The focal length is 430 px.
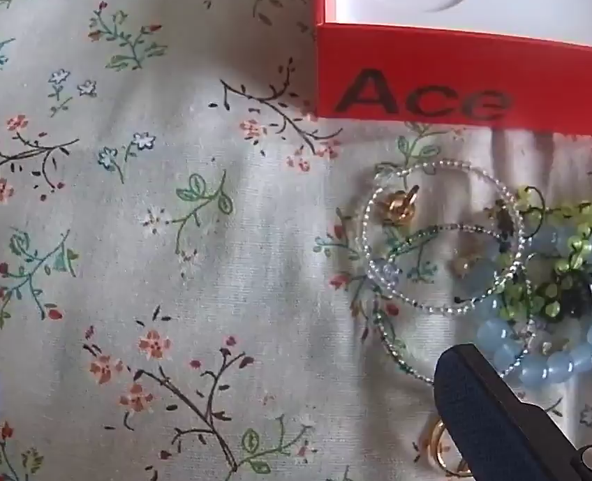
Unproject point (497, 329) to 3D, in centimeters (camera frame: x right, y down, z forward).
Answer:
(7.5, 3.4, 18.0)

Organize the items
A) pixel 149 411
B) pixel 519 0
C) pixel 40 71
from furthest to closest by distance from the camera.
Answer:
pixel 40 71 > pixel 519 0 > pixel 149 411

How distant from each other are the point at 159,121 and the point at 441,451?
164mm

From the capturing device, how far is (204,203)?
191 millimetres

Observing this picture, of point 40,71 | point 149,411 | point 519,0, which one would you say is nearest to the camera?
point 149,411

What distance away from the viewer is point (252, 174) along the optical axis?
0.642 feet

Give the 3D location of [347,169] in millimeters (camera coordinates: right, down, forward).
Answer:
(20, -27, 202)

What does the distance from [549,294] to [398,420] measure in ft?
0.235

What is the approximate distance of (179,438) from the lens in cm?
16.2

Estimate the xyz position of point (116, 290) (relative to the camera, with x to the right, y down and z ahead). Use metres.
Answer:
(-0.064, 0.019, 0.178)

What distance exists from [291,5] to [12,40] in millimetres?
140

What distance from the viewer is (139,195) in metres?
0.190

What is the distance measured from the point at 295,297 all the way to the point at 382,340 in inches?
1.36

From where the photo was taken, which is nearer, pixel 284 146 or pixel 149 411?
pixel 149 411

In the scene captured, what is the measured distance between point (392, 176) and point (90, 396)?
0.139 m

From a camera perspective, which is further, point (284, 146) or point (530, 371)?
point (284, 146)

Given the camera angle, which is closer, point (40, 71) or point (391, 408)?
point (391, 408)

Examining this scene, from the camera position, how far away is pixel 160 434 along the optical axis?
0.162m

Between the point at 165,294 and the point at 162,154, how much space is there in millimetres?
55

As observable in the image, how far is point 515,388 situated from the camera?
17.3 centimetres

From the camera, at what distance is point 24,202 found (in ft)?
0.607

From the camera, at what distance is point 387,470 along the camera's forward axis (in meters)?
0.160

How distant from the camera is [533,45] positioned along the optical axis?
0.506ft
